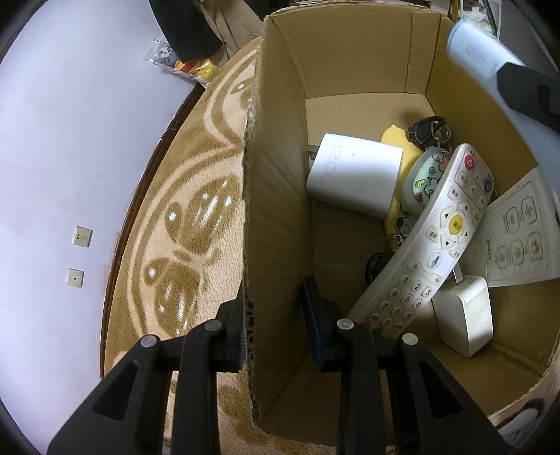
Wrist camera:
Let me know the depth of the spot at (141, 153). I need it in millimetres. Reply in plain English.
From the lens, the spot at (141, 153) is about 859 mm away.
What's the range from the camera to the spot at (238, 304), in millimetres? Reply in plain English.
The estimated depth of the spot at (238, 304) from the camera is 89 mm.
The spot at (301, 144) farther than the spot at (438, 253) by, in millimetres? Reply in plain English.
The spot at (301, 144) is more remote from the camera than the spot at (438, 253) by 64 mm.
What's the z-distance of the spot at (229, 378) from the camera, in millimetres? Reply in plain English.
The range from the camera to the spot at (229, 378) is 165 mm.
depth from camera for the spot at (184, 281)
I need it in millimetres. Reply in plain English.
The spot at (184, 281) appears at a camera distance of 217 mm.
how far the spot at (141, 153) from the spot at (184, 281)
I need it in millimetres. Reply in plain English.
From the spot at (141, 153) to the spot at (184, 281) it is 953 mm.
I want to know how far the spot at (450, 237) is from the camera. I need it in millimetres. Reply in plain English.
The distance between the camera and the spot at (450, 237) comes out to 89 mm.
